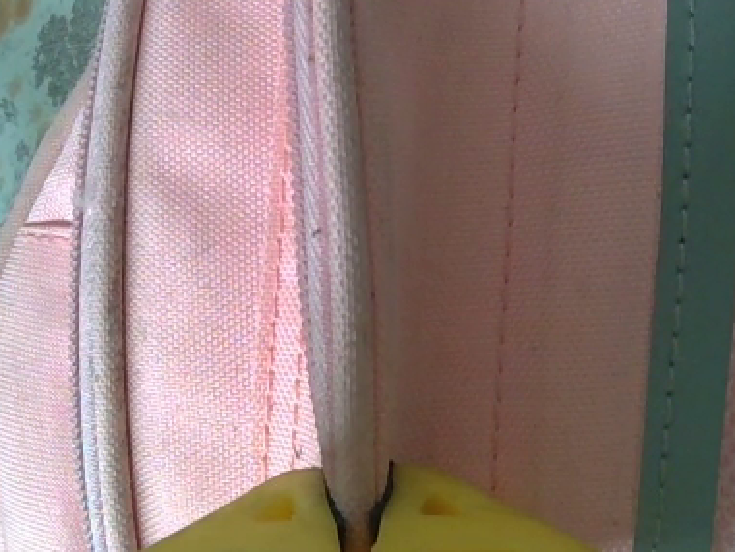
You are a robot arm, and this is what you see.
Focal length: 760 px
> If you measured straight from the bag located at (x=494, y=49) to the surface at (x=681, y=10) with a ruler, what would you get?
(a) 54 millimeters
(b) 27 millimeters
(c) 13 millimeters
b
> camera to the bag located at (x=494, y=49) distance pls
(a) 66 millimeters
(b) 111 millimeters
b
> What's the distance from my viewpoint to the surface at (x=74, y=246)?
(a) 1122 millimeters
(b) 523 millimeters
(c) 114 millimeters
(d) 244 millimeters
c
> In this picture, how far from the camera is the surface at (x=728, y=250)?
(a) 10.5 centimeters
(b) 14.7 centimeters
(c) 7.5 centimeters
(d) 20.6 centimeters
a
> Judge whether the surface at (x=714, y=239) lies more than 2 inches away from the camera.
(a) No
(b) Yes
b
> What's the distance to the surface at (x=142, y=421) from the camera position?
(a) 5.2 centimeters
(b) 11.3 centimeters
b
